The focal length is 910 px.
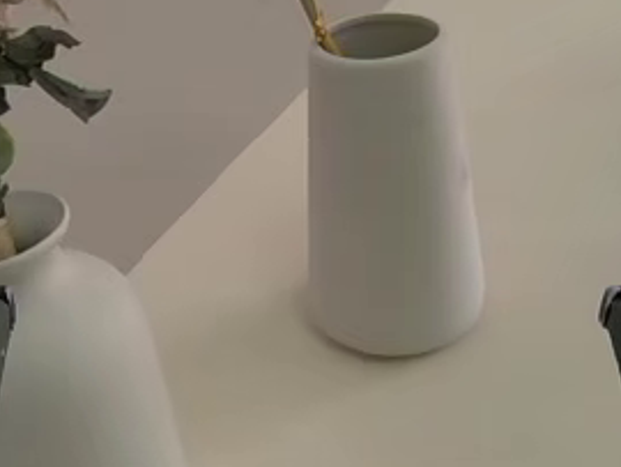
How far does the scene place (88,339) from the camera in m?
0.284

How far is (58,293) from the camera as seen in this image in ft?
0.910

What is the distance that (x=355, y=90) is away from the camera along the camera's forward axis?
0.350m

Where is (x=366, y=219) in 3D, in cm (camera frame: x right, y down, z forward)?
(2.2, -0.5, 37.4)

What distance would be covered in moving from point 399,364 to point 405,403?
0.025 meters

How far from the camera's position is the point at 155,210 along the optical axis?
548mm

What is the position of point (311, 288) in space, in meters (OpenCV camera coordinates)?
(-0.001, 0.026, 0.423)

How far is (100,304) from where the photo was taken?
0.950ft

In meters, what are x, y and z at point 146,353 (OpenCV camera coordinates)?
(-0.058, 0.042, 0.314)

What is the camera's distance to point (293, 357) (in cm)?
42.1

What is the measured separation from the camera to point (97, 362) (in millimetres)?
287

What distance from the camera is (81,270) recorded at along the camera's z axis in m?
0.288

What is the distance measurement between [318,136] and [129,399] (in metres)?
0.133

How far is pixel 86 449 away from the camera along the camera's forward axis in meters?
0.293

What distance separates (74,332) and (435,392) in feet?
0.574
